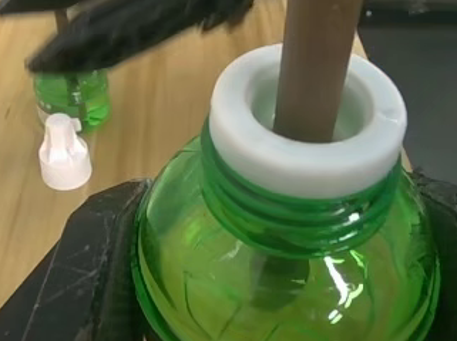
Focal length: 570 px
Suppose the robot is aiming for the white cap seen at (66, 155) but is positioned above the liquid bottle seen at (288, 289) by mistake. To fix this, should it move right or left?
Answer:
left
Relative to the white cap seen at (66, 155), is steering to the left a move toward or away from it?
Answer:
toward
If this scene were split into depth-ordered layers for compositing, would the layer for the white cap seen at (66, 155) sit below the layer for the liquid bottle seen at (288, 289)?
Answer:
yes
